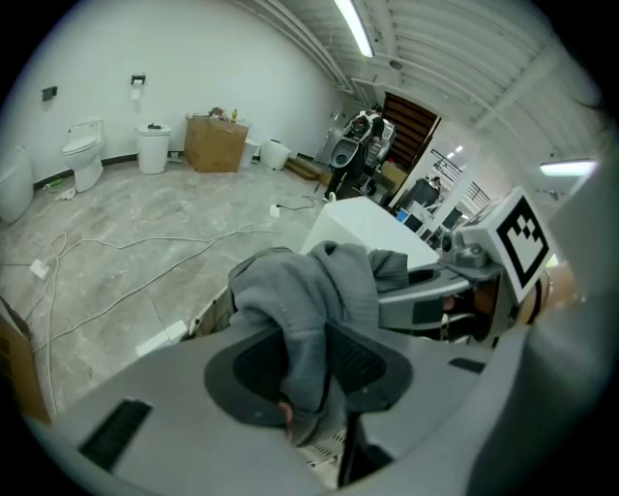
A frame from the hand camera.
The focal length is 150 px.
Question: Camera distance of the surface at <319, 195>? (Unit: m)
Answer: I'd estimate 2.45 m.

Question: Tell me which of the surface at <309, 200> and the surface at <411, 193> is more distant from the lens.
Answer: Farther: the surface at <411, 193>

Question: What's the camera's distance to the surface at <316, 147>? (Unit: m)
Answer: Around 3.91 m.

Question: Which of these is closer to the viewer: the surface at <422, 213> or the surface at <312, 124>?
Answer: The surface at <422, 213> is closer.

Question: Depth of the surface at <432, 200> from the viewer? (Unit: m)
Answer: That's 2.33 m.

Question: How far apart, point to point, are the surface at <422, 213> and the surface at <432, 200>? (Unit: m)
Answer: I'd say 0.79 m.

